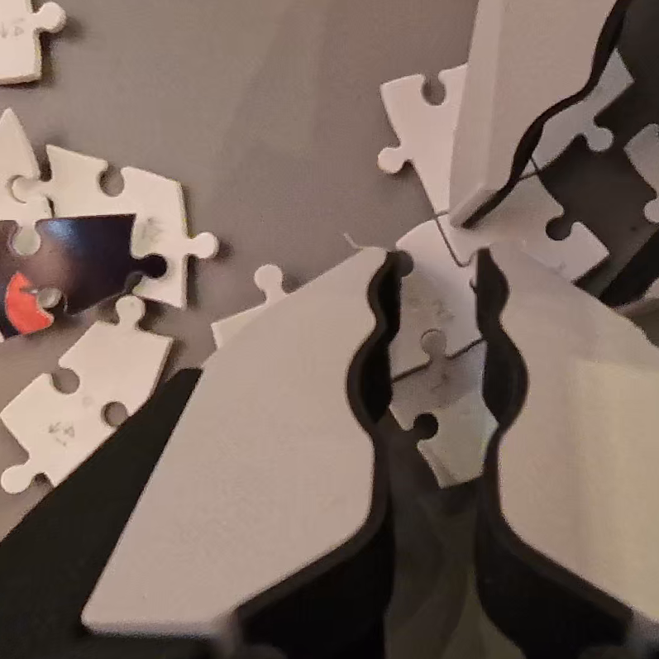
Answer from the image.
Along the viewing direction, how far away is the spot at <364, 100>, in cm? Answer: It's roughly 14.7 centimetres from the lens.
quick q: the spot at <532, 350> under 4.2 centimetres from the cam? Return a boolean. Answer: False
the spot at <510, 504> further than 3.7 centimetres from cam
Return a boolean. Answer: True
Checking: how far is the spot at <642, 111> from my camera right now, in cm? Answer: I'd say 14.2 centimetres.
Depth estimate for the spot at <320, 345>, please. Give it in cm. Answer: 10.0 centimetres from the camera.
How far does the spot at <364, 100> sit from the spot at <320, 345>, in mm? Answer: Roughly 72 millimetres in a straight line.
